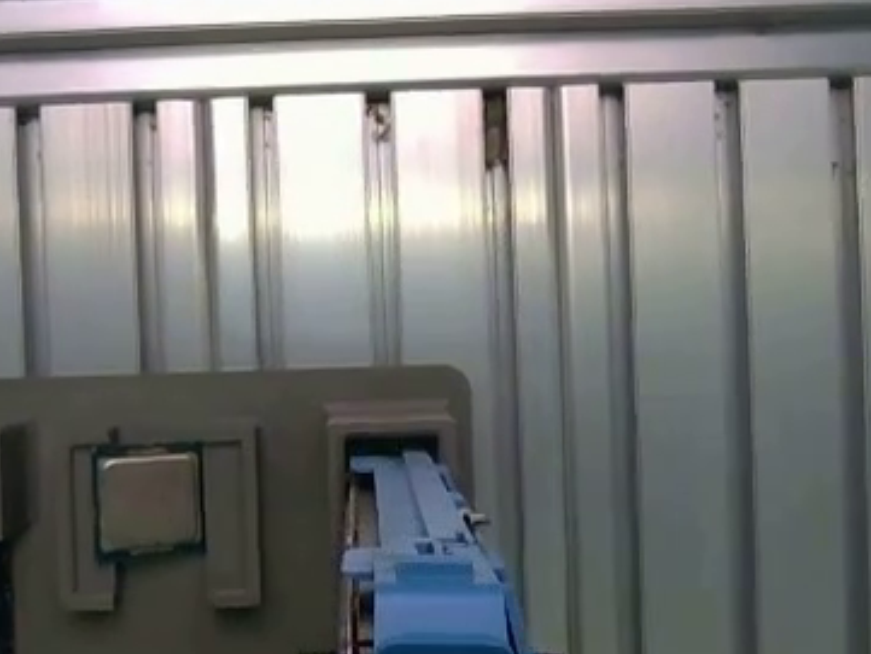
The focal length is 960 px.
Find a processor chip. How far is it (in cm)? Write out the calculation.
Position in the image: (145, 498)
Opposite edges: (149, 450), (149, 553)
Apparent size = 553 − 450 = 103 px
Physical size ≈ 3.4 cm
Depth = focal length × physical size ÷ apparent size = 960 × 3.4 ÷ 103 = 31.7 cm
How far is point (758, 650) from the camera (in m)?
0.33
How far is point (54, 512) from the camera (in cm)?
31.8
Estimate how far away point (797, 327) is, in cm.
33.1
